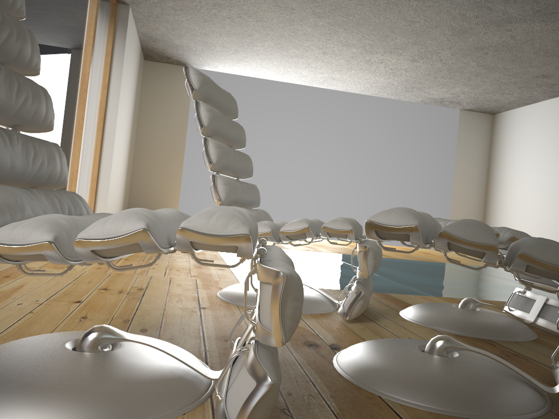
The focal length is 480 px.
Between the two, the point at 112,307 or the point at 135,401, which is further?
the point at 112,307

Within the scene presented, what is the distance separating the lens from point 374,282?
3108 mm

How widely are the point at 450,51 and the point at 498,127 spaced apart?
127 inches

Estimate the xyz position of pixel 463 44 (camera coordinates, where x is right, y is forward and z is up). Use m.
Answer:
(2.06, 5.40, 1.68)

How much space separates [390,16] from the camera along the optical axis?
4854mm

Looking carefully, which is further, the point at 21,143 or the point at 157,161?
the point at 157,161

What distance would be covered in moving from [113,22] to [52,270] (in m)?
3.70

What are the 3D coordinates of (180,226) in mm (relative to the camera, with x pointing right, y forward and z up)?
(-161, 791, -52)

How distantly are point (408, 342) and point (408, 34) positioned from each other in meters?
4.57

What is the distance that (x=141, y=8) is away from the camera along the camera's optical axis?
5317mm

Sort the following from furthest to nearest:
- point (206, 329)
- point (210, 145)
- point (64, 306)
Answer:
point (210, 145) > point (64, 306) > point (206, 329)

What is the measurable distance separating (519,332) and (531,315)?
11.4 inches

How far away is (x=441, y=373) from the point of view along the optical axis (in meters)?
1.15

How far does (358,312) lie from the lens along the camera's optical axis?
1827mm

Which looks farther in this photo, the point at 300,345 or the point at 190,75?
the point at 190,75

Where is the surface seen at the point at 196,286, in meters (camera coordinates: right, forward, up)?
(-0.40, 2.30, -0.43)

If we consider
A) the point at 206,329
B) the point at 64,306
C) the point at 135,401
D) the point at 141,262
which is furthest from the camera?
the point at 141,262

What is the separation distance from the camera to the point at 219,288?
229 cm

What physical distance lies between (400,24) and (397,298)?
11.4 ft

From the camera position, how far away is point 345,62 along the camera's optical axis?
21.2 ft

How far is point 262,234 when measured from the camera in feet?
6.27

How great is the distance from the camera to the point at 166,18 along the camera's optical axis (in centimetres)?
555

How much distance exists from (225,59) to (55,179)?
5.95m
